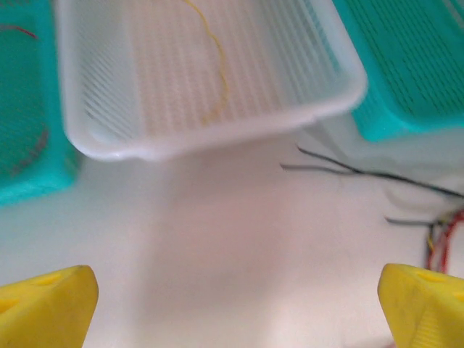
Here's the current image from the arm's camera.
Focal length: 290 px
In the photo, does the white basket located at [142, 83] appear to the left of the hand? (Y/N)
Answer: Y
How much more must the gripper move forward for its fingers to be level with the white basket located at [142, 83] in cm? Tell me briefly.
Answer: Around 30.8 centimeters to go.
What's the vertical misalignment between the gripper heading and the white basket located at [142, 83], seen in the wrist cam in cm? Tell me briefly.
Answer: Should be 1.9 centimeters up.
